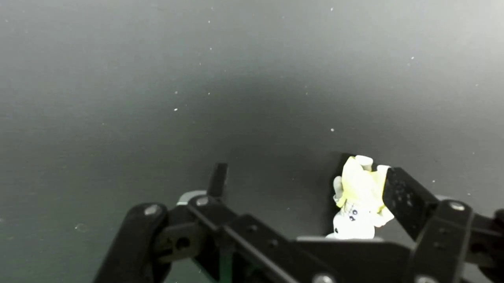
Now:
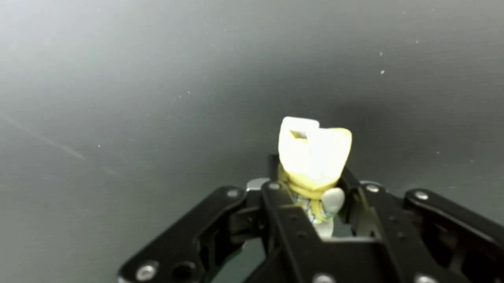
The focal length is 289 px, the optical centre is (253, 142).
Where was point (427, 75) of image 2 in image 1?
[214, 126]
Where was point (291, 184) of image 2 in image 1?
moved
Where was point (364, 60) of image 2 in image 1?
[159, 92]
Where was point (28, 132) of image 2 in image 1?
out of view
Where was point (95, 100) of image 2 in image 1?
out of view
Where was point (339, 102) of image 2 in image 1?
[131, 124]
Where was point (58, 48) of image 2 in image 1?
out of view
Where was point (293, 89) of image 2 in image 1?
[87, 96]
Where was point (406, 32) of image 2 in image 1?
[200, 80]
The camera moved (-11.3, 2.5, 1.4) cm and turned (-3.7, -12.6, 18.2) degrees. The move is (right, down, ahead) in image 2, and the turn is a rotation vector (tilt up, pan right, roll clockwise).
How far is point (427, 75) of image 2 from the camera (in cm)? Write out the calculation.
Match in image 1: (214, 126)
Lens distortion: small
Corrected for the turn = (214, 126) rotated by (3.7, 12.6, -18.2) degrees = (271, 111)
Disparity in x = 271 - 427 = -156 px
Pixels from centre = 271 - 253 = 18 px
Depth = (focal length * move right - pixels from centre * move ahead) / disparity = (289 * (-11.3) - 18 * 1.4) / (-156) = (-3265.7 - 25.2) / (-156) = -3290.9 / (-156) = 21.1 cm
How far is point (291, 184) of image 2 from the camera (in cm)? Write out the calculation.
Match in image 1: it moved, so can't triangulate
Depth ~ 14.7 cm
